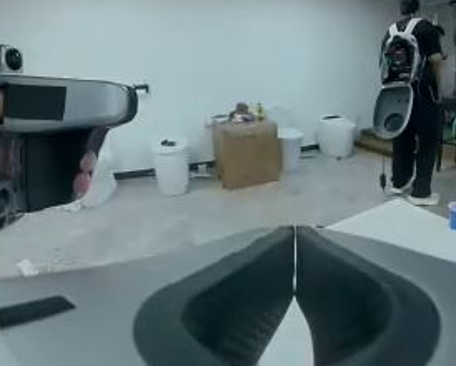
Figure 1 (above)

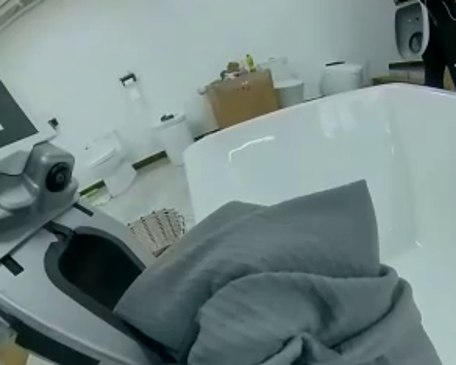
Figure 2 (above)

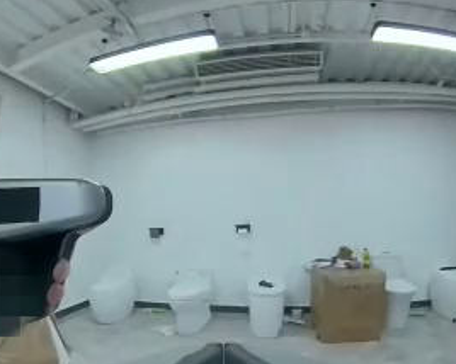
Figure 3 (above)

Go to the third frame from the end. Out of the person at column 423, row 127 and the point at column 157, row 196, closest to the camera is the person at column 423, row 127.
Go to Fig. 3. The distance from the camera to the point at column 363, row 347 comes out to 5.7 feet.
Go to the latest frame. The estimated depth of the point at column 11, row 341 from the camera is 2.7 feet.
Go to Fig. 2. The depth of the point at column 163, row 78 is 9.2 feet.
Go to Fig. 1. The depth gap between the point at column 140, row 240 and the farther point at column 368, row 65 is 4.1 feet.
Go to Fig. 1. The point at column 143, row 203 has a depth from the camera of 8.2 feet.
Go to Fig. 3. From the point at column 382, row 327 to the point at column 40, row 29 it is 13.2 feet.
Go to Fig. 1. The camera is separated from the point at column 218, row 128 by 8.5 feet.
